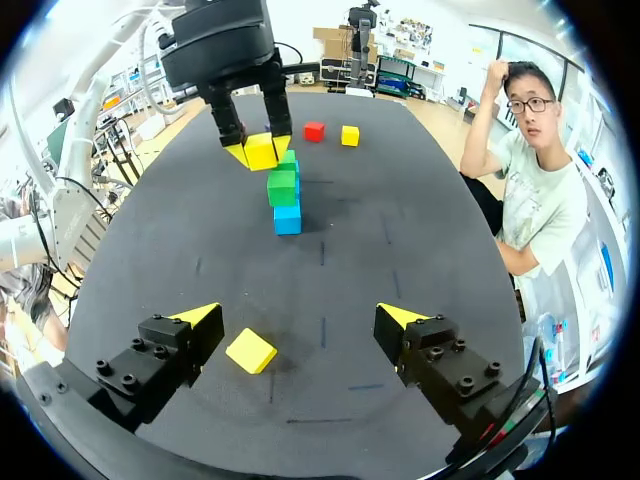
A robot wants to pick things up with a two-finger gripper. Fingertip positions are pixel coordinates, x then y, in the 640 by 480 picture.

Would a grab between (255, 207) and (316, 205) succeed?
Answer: Yes

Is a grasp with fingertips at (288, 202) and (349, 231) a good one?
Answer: No

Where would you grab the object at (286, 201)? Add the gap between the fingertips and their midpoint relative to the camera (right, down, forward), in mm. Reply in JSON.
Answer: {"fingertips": [[262, 204], [309, 202]], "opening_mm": 55, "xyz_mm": [-26, -35, 245]}

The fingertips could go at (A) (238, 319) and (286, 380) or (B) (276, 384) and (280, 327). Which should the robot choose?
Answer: A

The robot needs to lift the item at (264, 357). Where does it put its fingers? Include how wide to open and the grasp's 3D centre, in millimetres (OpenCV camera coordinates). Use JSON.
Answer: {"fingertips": [[234, 335], [279, 371]], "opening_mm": 54, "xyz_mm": [-47, 109, 166]}

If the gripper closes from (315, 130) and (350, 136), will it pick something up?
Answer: No

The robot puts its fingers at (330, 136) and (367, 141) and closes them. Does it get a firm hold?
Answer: Yes

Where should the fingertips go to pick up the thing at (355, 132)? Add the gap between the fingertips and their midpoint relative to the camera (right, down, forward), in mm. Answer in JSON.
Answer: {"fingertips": [[336, 137], [362, 140]], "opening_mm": 51, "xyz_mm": [82, -185, 380]}

